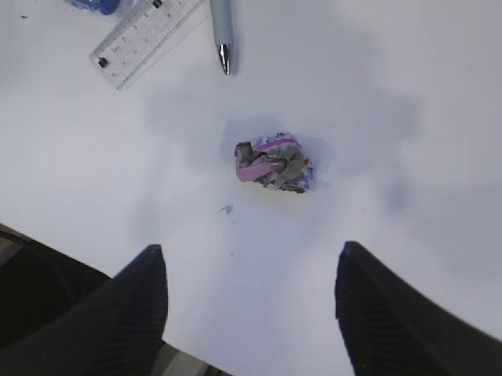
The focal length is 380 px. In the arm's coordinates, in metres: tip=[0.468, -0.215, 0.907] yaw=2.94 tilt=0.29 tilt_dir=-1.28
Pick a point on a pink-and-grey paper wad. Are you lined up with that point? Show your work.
Pink-and-grey paper wad: at (271, 163)
Where the gripper would land: (269, 188)
Offset right in the image ~ 0.002 m
Offset up in the image ~ 0.015 m
Image right, in the arm's axes = (cos(yaw), sin(yaw)) = (cos(2.94), sin(2.94)) = (-0.980, 0.200)
Image up, in the arm's axes = (-sin(yaw), cos(yaw)) = (-0.200, -0.980)
Move = offset right * image right + offset up * image up = 0.002 * (-0.980, 0.200) + 0.015 * (-0.200, -0.980) = (-0.005, -0.014) m
New position = tip + move = (0.468, -0.215) + (-0.005, -0.014) = (0.463, -0.229) m
Length of the move = sqrt((-0.005)**2 + (-0.014)**2) = 0.015 m
Lined up (within 0.02 m)? 0.015 < 0.02, so yes
